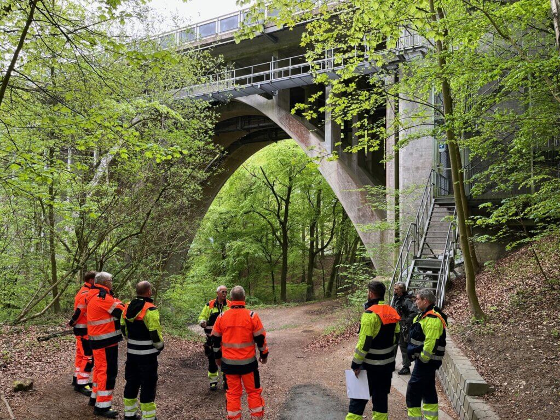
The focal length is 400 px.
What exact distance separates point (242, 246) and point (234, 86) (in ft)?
37.4

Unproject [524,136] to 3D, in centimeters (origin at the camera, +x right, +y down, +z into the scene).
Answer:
(371, -111, 603)

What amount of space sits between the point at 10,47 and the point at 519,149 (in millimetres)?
8189

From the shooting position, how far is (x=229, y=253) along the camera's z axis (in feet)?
77.4

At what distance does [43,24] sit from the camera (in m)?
5.53

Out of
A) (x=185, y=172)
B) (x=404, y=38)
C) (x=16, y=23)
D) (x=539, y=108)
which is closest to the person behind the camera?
(x=16, y=23)

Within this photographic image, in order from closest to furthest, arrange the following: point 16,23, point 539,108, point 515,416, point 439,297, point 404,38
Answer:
point 515,416 < point 16,23 < point 539,108 < point 439,297 < point 404,38

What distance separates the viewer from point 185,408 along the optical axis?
563cm

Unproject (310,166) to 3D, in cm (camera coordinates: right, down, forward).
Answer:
(49, -69, 632)

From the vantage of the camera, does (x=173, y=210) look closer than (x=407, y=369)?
No

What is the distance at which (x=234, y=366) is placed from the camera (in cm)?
435

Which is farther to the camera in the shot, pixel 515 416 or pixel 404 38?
pixel 404 38

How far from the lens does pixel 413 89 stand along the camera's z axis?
772 centimetres

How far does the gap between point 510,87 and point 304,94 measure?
1509 cm

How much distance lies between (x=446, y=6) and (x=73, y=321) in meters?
7.76

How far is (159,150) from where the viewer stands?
5278 millimetres

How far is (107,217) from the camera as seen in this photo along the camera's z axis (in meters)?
9.12

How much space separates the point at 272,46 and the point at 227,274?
1323 cm

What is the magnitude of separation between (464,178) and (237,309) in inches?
305

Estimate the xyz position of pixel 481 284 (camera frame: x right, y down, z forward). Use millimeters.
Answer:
(4654, 1714, 9192)

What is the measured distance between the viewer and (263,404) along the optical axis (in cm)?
440

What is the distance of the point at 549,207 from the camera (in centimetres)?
566

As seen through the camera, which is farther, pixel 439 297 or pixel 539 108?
pixel 439 297
